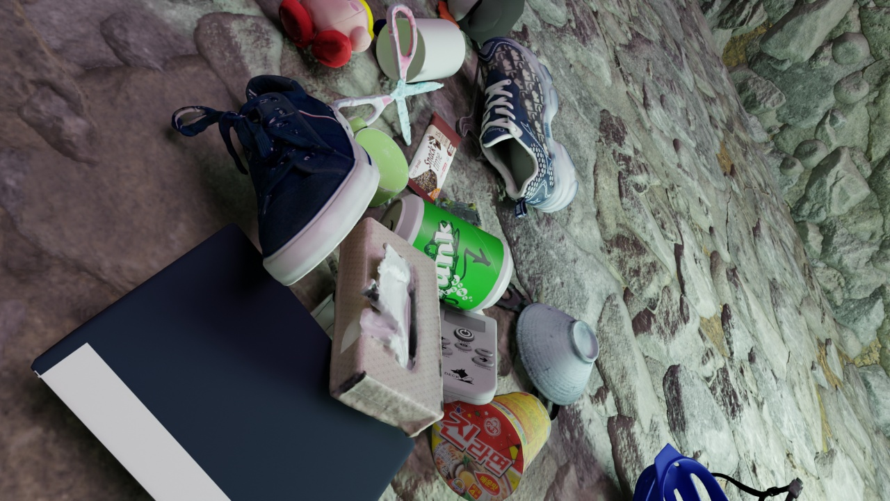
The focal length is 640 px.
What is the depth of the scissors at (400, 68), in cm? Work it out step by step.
Edge pixels: (397, 4), (338, 110)
Actual span across the line of sight ≈ 14.2 cm
Span in pixels = √((397 − 338)² + (110 − 4)²) = 121 px
Depth = focal length × actual span ÷ span in pixels = 640 × 14.2 ÷ 121 = 75.1 cm
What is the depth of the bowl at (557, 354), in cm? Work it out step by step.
Edge pixels: (557, 308), (557, 404)
Actual span across the line of sight ≈ 12.1 cm
Span in pixels = 404 − 308 = 96 px
Depth = focal length × actual span ÷ span in pixels = 640 × 12.1 ÷ 96 = 80.7 cm
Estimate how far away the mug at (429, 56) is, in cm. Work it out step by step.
Edge pixels: (374, 49), (466, 49)
Actual span across the line of sight ≈ 12.1 cm
Span in pixels = 466 − 374 = 92 px
Depth = focal length × actual span ÷ span in pixels = 640 × 12.1 ÷ 92 = 84.2 cm
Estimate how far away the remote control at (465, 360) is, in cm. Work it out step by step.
Edge pixels: (469, 311), (469, 403)
Actual span across the line of sight ≈ 9.4 cm
Span in pixels = 403 − 311 = 92 px
Depth = focal length × actual span ÷ span in pixels = 640 × 9.4 ÷ 92 = 65.4 cm
